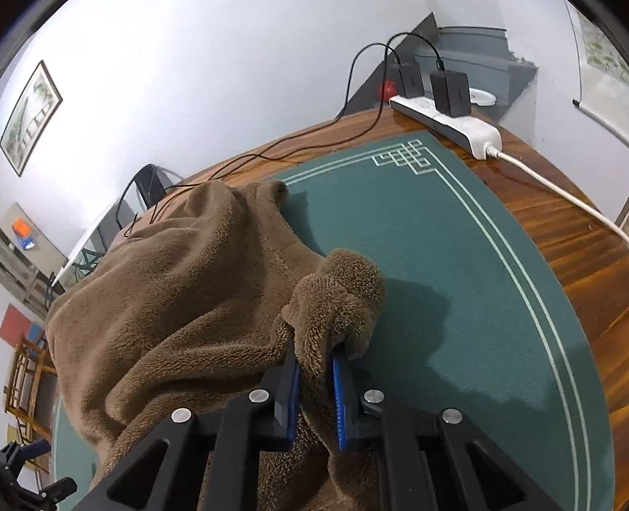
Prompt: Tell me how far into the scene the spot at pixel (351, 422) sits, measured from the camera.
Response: 6.1 cm

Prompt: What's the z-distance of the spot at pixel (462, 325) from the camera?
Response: 14.2 cm

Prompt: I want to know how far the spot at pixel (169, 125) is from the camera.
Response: 146.1 cm

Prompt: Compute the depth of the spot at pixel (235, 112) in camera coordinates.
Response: 150.5 cm

